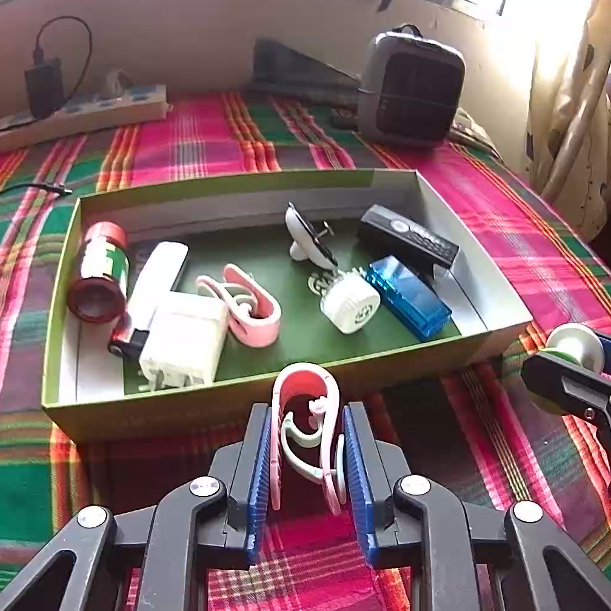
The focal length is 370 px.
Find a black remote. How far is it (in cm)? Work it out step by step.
Position in the image: (407, 240)
Edge pixels: (362, 217), (451, 266)
Size in pixels = √((451 − 362)² + (266 − 217)²) = 102 px
Physical size ≈ 6.4 cm
Distance from the camera = focal length × physical size / size in pixels = 370 × 6.4 / 102 = 23.2 cm
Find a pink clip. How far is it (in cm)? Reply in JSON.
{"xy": [256, 331], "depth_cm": 17.6}
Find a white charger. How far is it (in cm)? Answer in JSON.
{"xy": [188, 328], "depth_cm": 16.2}
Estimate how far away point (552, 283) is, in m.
0.268
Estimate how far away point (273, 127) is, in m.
0.377
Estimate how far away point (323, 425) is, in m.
0.115
